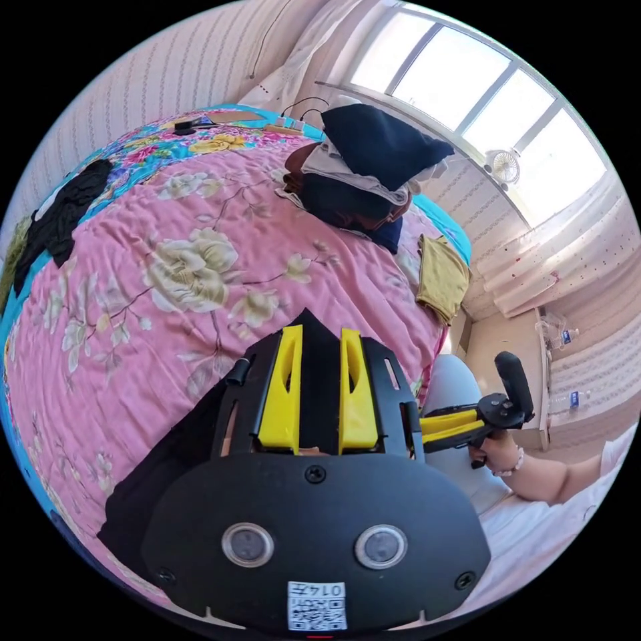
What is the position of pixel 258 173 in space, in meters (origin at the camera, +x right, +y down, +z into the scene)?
(-0.189, -0.446, 0.418)

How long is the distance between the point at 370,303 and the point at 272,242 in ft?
0.757

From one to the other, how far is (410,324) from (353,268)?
0.171 m

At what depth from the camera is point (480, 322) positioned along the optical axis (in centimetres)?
157.4

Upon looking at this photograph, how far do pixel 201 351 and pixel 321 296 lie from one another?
218 millimetres

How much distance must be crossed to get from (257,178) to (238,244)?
0.865 ft

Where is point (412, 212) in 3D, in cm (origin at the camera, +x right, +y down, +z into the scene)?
(35.5, -45.8, 62.2)

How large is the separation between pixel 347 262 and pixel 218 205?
0.325 m

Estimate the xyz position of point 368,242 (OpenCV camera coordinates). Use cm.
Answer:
(11.1, -21.4, 43.7)

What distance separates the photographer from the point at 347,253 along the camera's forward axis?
382 mm

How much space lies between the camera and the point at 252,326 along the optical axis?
0.918 ft

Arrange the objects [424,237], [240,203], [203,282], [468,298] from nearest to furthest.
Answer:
[203,282] < [240,203] < [424,237] < [468,298]

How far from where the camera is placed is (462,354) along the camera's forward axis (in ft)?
4.780

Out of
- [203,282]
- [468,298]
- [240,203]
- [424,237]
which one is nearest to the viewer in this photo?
[203,282]

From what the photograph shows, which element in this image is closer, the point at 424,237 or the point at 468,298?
the point at 424,237

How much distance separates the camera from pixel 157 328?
23.6cm

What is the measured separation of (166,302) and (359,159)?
1.540ft

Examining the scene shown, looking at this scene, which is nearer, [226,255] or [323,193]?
[226,255]

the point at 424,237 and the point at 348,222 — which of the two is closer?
the point at 348,222

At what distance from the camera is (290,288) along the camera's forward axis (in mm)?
319

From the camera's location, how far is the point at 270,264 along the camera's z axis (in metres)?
0.327

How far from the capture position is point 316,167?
35.2 centimetres

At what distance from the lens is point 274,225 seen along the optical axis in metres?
0.366
